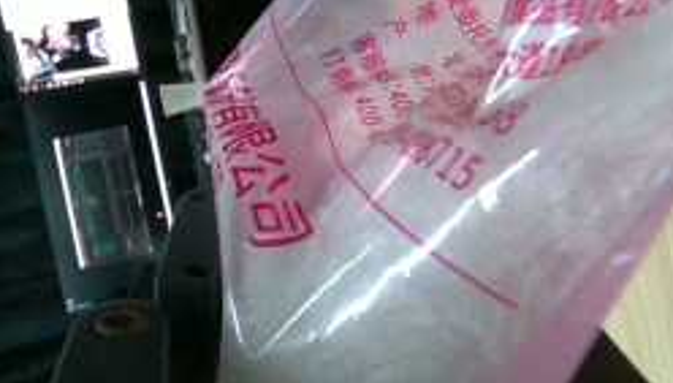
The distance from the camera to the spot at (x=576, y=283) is 6 centimeters.
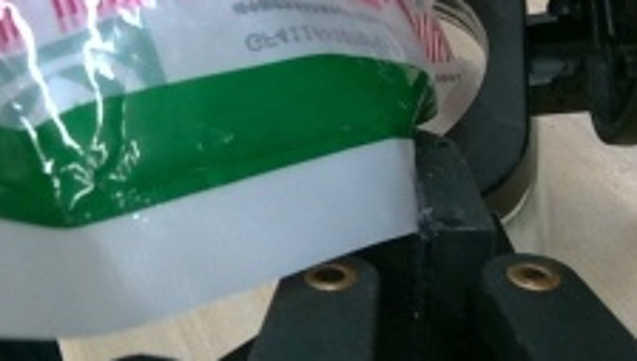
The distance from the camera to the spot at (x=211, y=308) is 22 centimeters.
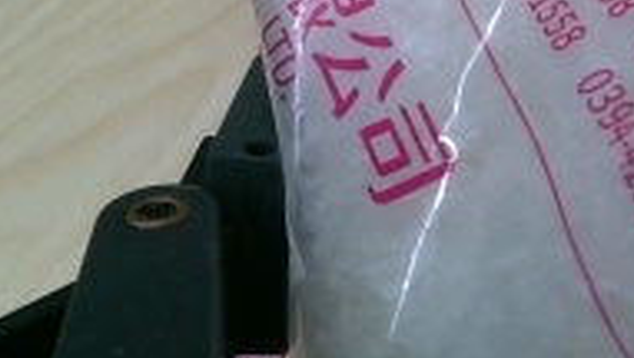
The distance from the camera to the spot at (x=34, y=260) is 17 centimeters.
